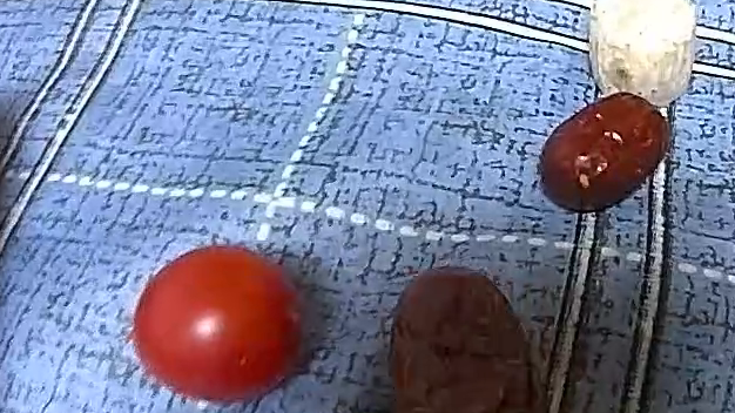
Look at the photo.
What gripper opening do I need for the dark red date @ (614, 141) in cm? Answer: 2.2 cm.
